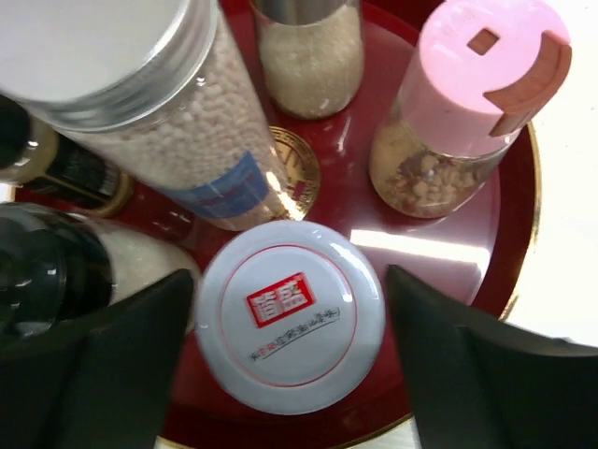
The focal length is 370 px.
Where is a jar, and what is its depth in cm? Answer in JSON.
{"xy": [310, 41], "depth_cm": 17.2}
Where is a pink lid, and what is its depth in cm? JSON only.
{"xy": [491, 60], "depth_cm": 11.5}
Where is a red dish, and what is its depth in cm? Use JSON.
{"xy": [470, 253], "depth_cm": 20.5}
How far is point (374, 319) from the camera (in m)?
0.109
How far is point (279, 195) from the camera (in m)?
0.208
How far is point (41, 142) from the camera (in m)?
0.163
